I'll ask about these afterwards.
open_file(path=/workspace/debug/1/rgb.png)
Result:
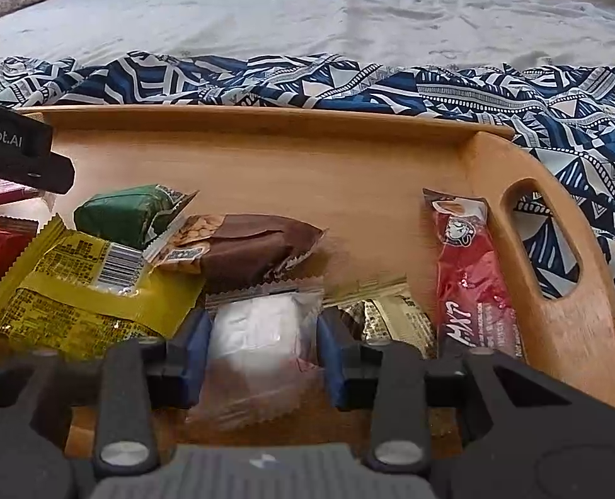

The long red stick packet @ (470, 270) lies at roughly 0.185m from the camera.
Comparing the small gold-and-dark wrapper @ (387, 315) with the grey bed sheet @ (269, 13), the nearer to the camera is the small gold-and-dark wrapper.
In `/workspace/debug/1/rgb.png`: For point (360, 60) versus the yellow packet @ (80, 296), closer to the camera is the yellow packet @ (80, 296).
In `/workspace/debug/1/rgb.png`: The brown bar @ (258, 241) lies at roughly 0.183m from the camera.
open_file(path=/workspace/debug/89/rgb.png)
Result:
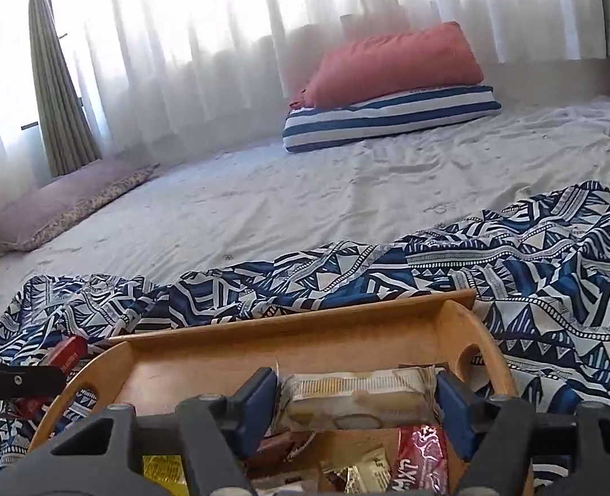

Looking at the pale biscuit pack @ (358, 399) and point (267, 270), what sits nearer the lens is the pale biscuit pack @ (358, 399).
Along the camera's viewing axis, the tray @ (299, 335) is 0.375m out.
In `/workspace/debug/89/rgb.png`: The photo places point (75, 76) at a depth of 1.569m.
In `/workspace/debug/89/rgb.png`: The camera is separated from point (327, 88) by 1.202m.
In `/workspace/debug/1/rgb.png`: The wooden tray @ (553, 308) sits 0.175m from the camera.
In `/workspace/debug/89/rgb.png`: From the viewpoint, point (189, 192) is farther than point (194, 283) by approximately 0.623m.
